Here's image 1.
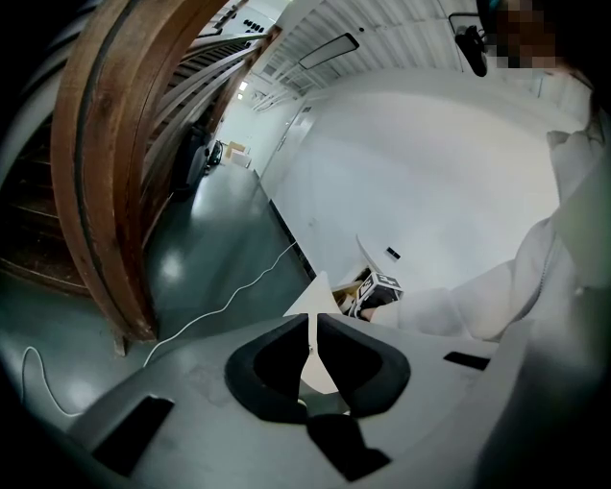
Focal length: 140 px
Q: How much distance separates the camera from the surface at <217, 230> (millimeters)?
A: 1225 millimeters.
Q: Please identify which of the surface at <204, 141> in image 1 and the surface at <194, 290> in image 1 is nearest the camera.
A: The surface at <194, 290> in image 1.
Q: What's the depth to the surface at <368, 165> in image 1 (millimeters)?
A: 1096 millimeters.
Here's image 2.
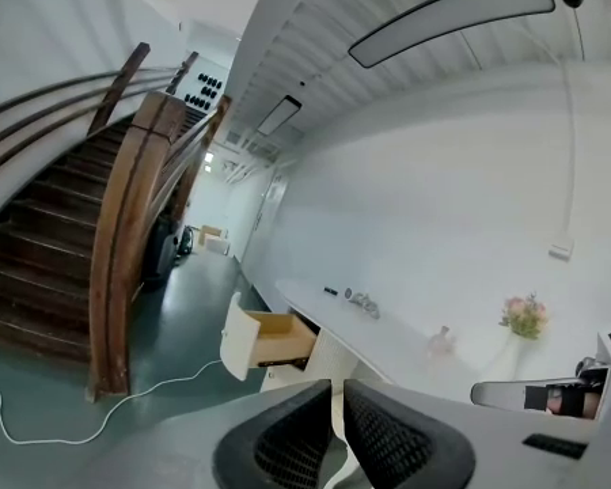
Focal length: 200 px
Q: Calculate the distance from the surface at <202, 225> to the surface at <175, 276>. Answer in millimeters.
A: 4025 millimeters.
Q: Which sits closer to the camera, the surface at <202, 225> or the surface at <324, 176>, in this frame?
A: The surface at <324, 176>.
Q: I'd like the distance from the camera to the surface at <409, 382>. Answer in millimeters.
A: 363 millimeters.
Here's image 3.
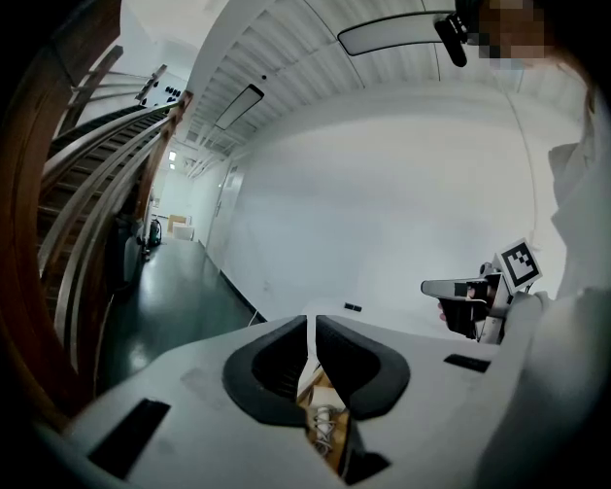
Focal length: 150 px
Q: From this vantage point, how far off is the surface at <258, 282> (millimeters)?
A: 1448 millimeters.
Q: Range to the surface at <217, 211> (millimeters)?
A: 2638 millimeters.
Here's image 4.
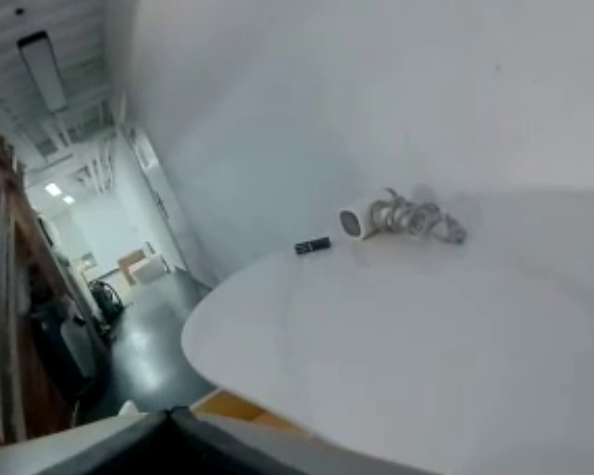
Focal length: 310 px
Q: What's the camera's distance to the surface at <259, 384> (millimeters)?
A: 334 millimeters.
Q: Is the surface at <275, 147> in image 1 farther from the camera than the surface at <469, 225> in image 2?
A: Yes.
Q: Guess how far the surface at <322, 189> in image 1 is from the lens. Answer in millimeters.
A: 1466 millimeters.
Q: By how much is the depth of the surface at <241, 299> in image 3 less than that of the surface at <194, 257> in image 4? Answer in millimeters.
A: 1370 millimeters.
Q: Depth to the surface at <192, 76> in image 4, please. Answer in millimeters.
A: 1343 millimeters.
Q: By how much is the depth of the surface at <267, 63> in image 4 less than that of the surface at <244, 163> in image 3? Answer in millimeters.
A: 1207 millimeters.
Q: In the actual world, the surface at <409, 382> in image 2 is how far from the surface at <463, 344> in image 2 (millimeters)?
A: 508 millimeters.
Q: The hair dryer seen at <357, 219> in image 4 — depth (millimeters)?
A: 632 millimeters.
